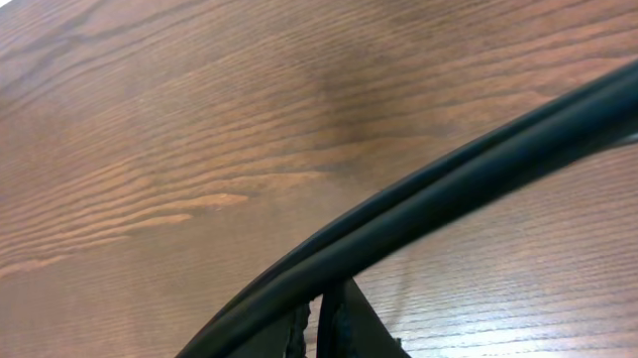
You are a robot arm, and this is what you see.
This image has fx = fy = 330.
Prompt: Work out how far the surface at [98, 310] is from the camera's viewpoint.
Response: It's 32.8 centimetres away.

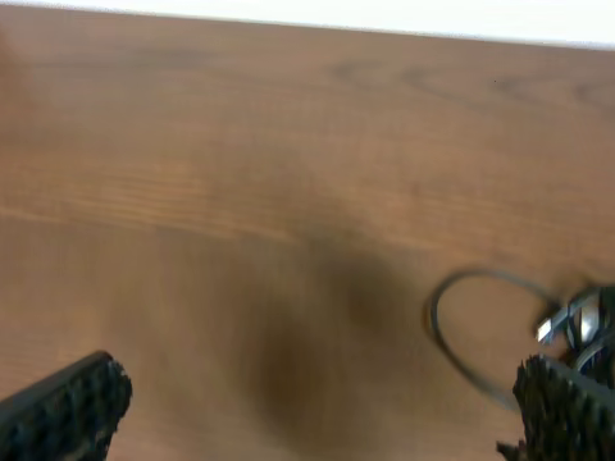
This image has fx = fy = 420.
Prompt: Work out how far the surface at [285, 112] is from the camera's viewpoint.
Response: It's 46.2 centimetres away.

